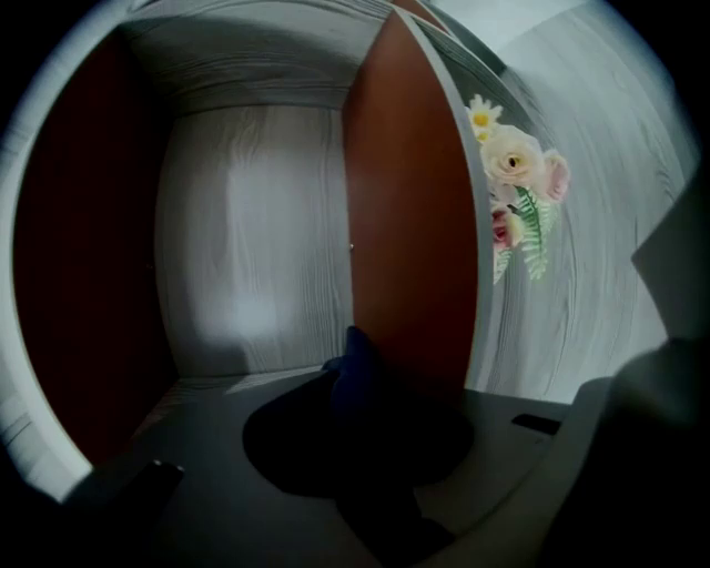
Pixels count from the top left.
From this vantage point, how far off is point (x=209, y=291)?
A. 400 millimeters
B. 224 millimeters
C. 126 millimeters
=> C. 126 millimeters
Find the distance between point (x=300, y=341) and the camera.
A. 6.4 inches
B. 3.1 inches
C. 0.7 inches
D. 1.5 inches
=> A. 6.4 inches
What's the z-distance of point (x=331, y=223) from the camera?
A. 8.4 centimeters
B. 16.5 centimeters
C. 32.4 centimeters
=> B. 16.5 centimeters
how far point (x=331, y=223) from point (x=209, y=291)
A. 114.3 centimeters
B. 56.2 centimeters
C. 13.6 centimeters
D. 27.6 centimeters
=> C. 13.6 centimeters
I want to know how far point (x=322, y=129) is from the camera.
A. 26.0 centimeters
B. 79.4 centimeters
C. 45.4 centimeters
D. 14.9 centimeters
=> D. 14.9 centimeters
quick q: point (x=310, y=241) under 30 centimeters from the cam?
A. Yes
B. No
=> A. Yes
